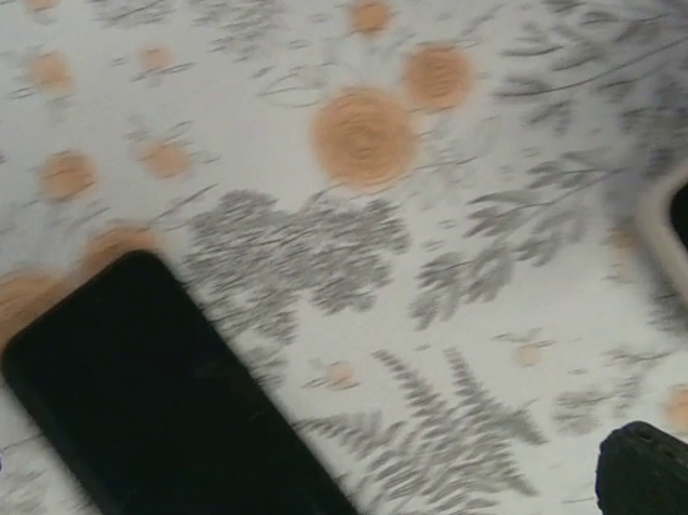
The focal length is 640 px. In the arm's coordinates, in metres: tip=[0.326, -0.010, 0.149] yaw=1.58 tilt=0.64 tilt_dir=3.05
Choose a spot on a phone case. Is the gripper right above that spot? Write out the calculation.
Phone case: pixel (682, 273)
Spot straight below the gripper: (270, 404)
Gap right in the picture ≈ 0.158 m
Gap up in the picture ≈ 0.046 m
Picture right, in the arm's axes = (cos(yaw), sin(yaw)) = (cos(1.58), sin(1.58)) = (-0.009, 1.000)
Picture up, in the arm's axes = (-sin(yaw), cos(yaw)) = (-1.000, -0.009)
Move = gap right × picture right + gap up × picture up = 0.158 × (-0.009, 1.000) + 0.046 × (-1.000, -0.009) = (-0.047, 0.158) m
Target = tip + move = (0.326, -0.010) + (-0.047, 0.158) = (0.279, 0.148) m
Distance to move = √((-0.047)² + 0.158²) = 0.165 m
Lined up (within 0.02 m)? 0.165 ≥ 0.02, so no
